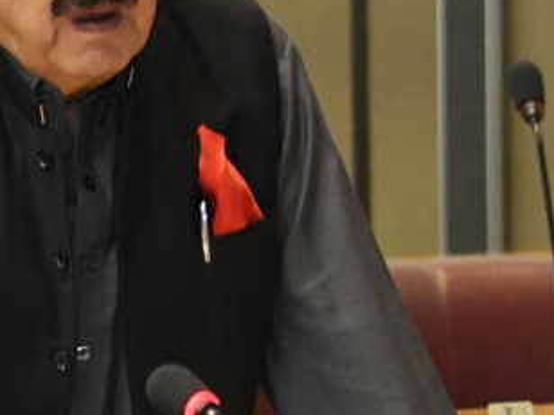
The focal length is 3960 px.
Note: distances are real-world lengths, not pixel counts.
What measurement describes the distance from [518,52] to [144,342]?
326 inches

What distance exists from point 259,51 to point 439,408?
378 millimetres

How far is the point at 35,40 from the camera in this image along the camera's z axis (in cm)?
307

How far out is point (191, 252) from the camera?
3.28 metres

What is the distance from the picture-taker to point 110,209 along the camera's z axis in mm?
3296

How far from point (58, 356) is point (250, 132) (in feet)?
1.05

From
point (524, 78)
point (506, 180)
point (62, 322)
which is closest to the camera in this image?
point (62, 322)

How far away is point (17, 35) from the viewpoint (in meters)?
3.10

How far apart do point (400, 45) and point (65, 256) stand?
28.3 ft

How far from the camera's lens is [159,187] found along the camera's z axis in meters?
3.29

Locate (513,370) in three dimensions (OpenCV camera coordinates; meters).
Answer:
(0.41, 0.29, 6.92)

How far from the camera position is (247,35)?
344 centimetres

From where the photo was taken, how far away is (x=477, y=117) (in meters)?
11.4

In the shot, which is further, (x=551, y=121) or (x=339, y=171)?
(x=551, y=121)

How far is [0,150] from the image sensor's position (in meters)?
3.21

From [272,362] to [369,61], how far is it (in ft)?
27.7

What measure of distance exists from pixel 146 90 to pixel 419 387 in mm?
341

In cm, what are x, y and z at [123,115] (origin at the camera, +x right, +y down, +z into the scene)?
(-13, -8, 332)

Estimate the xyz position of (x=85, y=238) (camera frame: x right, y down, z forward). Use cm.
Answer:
(-16, 3, 326)

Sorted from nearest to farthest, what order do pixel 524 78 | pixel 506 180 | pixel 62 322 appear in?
pixel 62 322 → pixel 524 78 → pixel 506 180

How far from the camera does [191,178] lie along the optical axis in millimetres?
3312

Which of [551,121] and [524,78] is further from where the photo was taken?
[551,121]
